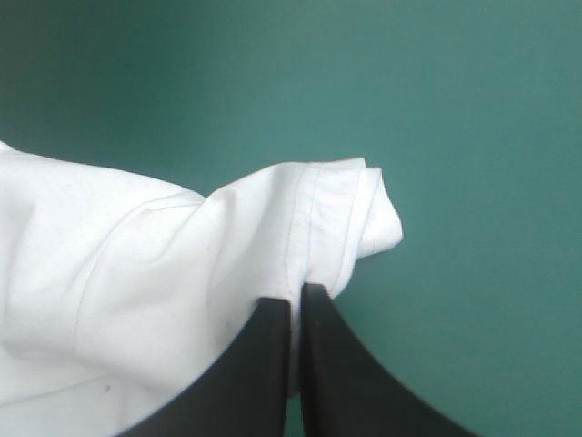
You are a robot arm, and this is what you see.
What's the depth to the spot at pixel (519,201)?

Depth: 234 millimeters.

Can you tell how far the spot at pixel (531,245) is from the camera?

I'd say 230 millimeters.

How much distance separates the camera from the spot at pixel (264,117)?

Somewhere near 237 millimeters.

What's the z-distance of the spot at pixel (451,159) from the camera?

Depth: 236 millimeters.

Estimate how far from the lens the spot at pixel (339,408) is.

Maybe 66 millimeters.

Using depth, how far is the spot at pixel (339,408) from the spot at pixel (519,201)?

Somewhere around 203 millimeters.

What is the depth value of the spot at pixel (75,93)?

About 236 millimeters.

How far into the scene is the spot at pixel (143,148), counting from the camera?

Depth: 232 millimeters.

